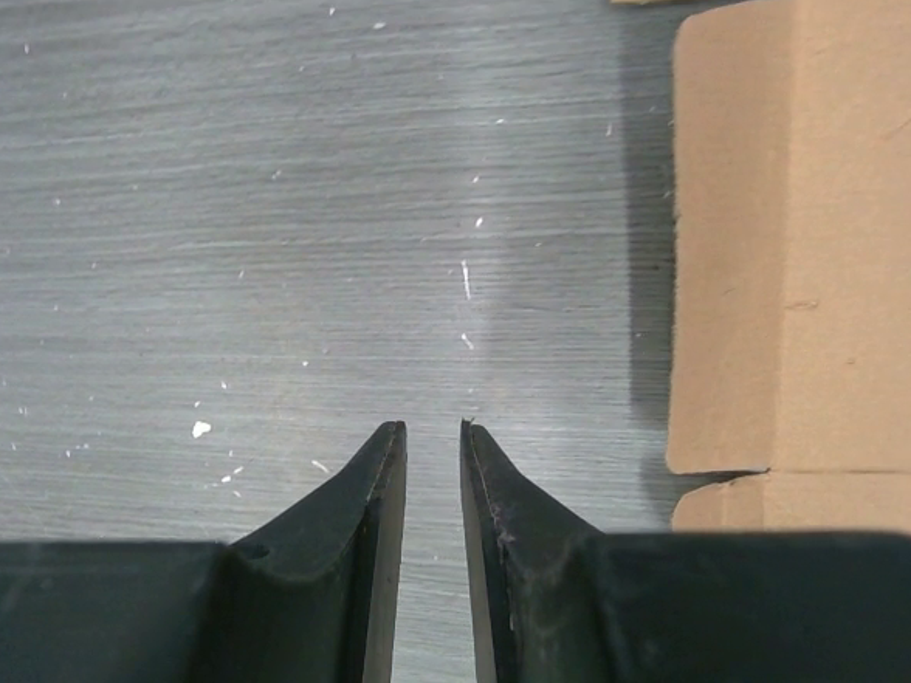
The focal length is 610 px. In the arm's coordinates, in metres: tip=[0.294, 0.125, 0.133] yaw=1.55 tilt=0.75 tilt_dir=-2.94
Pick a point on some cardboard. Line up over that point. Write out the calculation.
Cardboard: pixel (807, 363)
Spot straight below the gripper: (488, 359)
Offset right in the image: about 0.127 m
Offset up in the image: about 0.003 m
Image right, in the arm's axes = (cos(yaw), sin(yaw)) = (cos(1.55), sin(1.55)) = (0.021, 1.000)
Image up, in the arm's axes = (-sin(yaw), cos(yaw)) = (-1.000, 0.021)
Move = offset right * image right + offset up * image up = 0.127 * (0.021, 1.000) + 0.003 * (-1.000, 0.021) = (0.000, 0.127) m
Goal = tip + move = (0.294, 0.125) + (0.000, 0.127) = (0.294, 0.252) m
Distance to move = sqrt(0.000^2 + 0.127^2) = 0.127 m
Lined up already (within 0.02 m)? 0.127 >= 0.02, so no
